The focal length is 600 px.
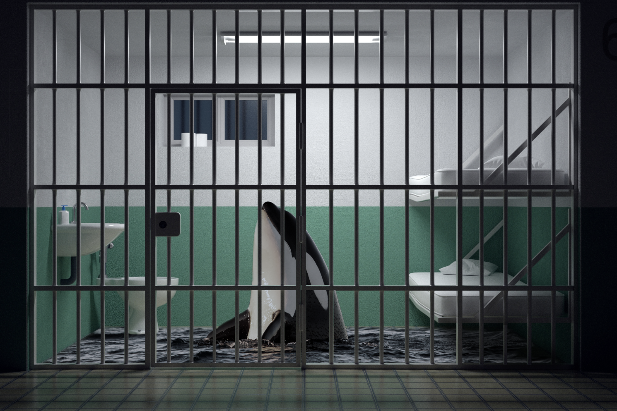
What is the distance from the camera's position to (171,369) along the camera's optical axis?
4316 mm

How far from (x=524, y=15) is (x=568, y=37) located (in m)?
0.69

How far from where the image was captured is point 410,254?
6.43 metres

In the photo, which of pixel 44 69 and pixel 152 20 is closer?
pixel 44 69

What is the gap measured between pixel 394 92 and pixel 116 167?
118 inches

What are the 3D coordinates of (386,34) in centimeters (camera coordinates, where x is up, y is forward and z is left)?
(169, 593, -77)

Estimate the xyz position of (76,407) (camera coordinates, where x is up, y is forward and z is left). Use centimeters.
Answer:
(-117, 350, 135)

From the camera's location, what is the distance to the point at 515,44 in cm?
621

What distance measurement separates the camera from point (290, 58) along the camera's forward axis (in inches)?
257

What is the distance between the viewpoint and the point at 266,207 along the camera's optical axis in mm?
5064

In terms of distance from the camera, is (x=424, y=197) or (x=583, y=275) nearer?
(x=583, y=275)

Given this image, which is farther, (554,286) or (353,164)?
(353,164)

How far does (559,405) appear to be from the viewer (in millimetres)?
3557

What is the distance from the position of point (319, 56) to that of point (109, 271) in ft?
10.4

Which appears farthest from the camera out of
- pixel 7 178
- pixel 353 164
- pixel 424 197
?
pixel 353 164

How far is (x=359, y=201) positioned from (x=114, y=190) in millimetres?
2561

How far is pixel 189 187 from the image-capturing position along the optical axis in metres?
4.25

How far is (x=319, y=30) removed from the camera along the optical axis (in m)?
5.76

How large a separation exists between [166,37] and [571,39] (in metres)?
3.56

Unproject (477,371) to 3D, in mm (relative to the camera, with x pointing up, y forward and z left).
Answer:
(-1185, 4304, -1200)

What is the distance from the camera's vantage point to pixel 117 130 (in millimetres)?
6203

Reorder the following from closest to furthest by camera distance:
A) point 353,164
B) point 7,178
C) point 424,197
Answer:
1. point 7,178
2. point 424,197
3. point 353,164

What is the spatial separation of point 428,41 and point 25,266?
4.28 meters
